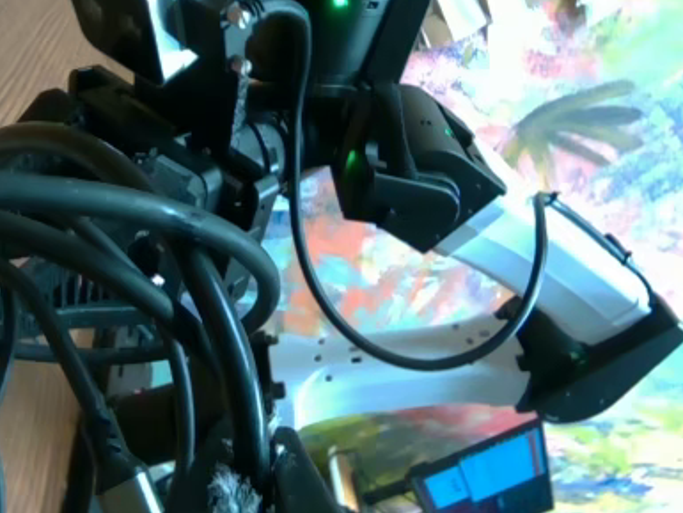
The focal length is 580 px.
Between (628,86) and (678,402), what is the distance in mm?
1079

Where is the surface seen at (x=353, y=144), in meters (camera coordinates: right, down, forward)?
(0.005, -0.056, 0.291)

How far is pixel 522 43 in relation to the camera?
953 mm

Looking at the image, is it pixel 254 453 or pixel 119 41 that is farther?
pixel 119 41

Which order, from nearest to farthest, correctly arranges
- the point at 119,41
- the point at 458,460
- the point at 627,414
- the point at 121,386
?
the point at 119,41
the point at 121,386
the point at 458,460
the point at 627,414

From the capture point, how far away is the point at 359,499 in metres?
1.626

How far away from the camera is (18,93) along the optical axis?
0.531 meters

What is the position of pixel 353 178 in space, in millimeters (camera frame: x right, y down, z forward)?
(5, -39, 292)

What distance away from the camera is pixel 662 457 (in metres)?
1.933

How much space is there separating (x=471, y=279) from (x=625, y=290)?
2.760ft

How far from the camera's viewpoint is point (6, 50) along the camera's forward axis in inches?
20.81

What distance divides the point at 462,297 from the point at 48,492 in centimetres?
98.6

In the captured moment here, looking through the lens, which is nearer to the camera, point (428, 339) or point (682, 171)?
point (428, 339)

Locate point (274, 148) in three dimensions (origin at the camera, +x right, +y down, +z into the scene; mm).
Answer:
(-30, -48, 255)

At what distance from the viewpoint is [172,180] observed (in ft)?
0.627

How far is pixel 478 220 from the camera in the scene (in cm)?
32.9

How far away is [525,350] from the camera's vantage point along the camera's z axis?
45.8 centimetres

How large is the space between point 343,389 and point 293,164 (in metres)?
0.225

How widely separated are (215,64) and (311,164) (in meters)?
0.115

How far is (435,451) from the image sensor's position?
167.3cm

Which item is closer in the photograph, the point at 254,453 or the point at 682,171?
the point at 254,453

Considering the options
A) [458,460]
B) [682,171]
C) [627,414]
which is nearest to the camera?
[682,171]

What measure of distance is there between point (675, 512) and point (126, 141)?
2.533 meters
